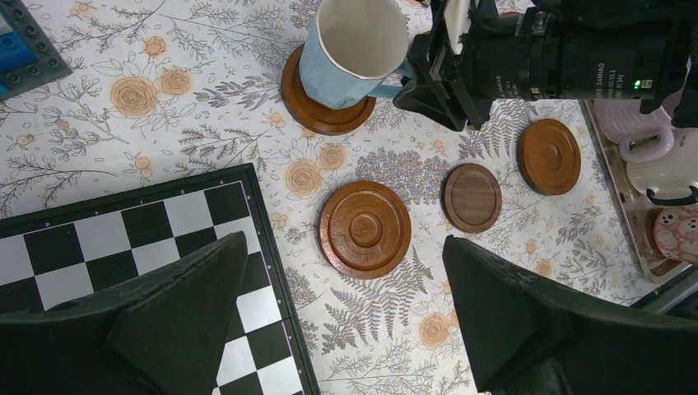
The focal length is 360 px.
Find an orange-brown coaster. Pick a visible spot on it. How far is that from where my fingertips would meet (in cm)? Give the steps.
Where the fingertips would meet: at (345, 245), depth ≈ 14.9 cm
Orange-brown coaster: at (365, 225), depth ≈ 40.0 cm
Forward = object depth − fingertip depth = 40.0 − 14.9 = 25.1 cm
Right of the fingertips ≈ 1.8 cm
Down from the fingertips ≈ 0.9 cm
Distance = √(forward² + right² + down²) = √(25.1² + 1.8² + 0.9²) = 25.2 cm
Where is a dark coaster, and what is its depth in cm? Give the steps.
Position in the image: (471, 193)
Edges: (472, 164), (472, 233)
Size in pixels = 233 − 164 = 69 px
Actual size ≈ 8.8 cm
Depth = focal length × actual size ÷ size in pixels = 360 × 8.8 ÷ 69 = 45.9 cm
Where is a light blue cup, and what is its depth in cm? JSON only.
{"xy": [357, 43], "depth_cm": 32.3}
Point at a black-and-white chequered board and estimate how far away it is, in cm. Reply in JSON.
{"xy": [78, 247], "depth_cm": 29.8}
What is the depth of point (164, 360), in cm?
8.2
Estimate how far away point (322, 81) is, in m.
0.315
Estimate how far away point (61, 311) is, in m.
0.067
